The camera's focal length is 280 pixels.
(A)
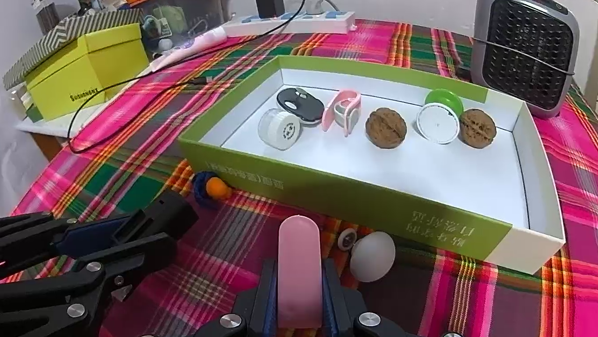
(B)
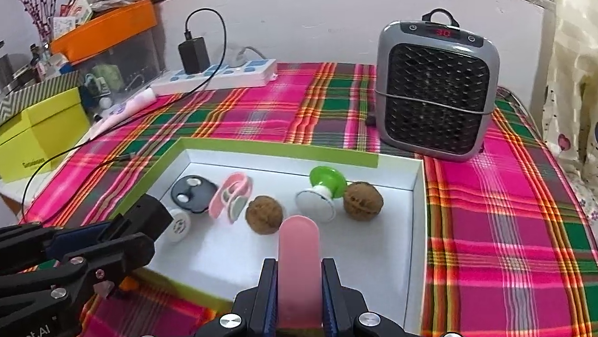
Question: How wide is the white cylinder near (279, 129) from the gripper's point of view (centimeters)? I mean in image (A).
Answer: Close to 3 cm.

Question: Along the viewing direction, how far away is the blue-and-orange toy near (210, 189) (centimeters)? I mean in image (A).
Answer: Its depth is about 16 cm.

